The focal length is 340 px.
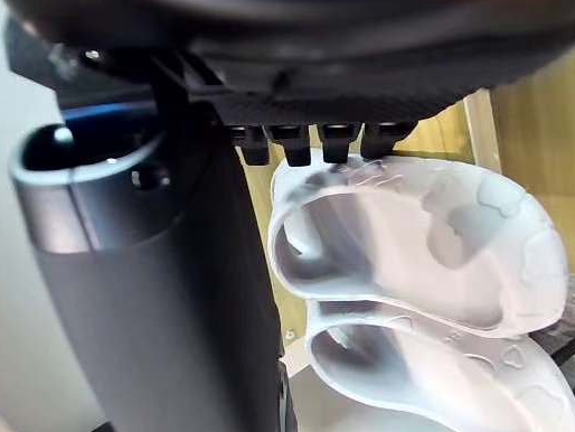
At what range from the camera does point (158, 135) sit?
0.050m

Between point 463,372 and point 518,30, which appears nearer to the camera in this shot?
point 518,30

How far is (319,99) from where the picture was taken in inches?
2.37

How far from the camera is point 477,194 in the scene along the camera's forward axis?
0.330 feet

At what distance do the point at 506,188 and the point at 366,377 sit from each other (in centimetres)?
15.0

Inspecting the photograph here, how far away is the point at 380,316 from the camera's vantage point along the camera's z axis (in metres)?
0.152

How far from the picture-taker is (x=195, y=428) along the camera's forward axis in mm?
64

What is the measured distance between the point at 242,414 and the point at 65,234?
0.047 m

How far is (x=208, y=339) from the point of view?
0.191ft

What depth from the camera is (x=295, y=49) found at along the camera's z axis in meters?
0.050

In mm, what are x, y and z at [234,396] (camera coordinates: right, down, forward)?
(-10, 35, 64)

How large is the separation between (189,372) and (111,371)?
0.044ft

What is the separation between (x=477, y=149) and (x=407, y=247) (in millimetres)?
56

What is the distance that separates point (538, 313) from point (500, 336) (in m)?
0.018

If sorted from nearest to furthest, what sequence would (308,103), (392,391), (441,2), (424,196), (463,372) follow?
(441,2), (308,103), (424,196), (463,372), (392,391)

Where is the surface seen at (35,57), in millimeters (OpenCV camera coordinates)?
(-37, -23, 50)

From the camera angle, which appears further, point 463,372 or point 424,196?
point 463,372

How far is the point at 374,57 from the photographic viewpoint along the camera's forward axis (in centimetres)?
5.0

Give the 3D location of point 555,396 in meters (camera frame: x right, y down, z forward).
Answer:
(0.105, 0.071, 0.126)

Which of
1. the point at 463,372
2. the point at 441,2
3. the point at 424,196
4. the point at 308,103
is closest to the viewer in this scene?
the point at 441,2

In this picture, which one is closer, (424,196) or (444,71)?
(444,71)

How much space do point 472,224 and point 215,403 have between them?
8.7 centimetres

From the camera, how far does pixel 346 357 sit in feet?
0.682
